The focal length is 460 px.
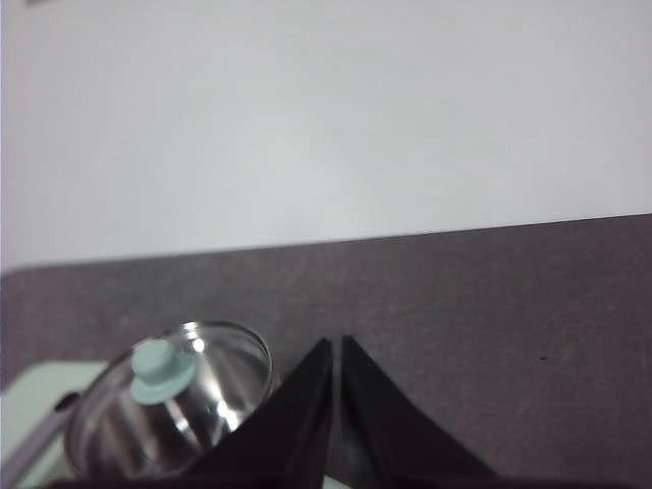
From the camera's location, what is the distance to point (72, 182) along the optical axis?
860 millimetres

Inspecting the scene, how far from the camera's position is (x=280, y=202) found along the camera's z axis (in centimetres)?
79.5

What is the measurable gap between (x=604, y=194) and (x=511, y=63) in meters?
0.242

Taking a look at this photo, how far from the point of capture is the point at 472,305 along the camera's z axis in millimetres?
592

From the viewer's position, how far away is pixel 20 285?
35.39 inches

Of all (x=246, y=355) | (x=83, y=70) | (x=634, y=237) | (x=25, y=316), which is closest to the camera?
(x=246, y=355)

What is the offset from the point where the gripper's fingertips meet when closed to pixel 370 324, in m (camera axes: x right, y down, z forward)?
(0.046, 0.077, 0.476)

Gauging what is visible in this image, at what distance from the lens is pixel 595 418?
1.383 ft

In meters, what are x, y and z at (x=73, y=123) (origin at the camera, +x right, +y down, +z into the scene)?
(-0.447, -0.205, 0.794)

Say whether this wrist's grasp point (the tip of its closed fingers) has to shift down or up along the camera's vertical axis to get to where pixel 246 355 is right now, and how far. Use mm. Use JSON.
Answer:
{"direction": "down", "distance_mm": 65}

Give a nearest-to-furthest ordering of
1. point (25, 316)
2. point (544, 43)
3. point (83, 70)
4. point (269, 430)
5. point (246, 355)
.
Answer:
point (269, 430)
point (246, 355)
point (544, 43)
point (83, 70)
point (25, 316)

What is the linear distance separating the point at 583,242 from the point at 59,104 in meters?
0.860

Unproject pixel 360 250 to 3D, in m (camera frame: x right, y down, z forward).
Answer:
(0.043, 0.012, 0.766)

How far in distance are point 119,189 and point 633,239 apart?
0.841 meters

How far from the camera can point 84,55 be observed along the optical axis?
2.376ft

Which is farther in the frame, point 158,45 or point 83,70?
point 83,70

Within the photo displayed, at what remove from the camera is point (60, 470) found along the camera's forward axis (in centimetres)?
37.5

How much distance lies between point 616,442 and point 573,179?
40.2 centimetres

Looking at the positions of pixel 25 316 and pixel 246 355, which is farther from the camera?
pixel 25 316

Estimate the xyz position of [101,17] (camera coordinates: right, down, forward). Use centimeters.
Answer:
(-34.7, -33.7, 68.8)

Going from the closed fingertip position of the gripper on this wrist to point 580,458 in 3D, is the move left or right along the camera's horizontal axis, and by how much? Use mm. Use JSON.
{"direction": "right", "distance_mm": 208}

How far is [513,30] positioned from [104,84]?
619 millimetres

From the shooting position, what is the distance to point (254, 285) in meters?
0.734

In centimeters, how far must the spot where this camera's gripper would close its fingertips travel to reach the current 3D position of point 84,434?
32.0

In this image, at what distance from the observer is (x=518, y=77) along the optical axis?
2.040 feet

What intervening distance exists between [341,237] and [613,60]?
0.466m
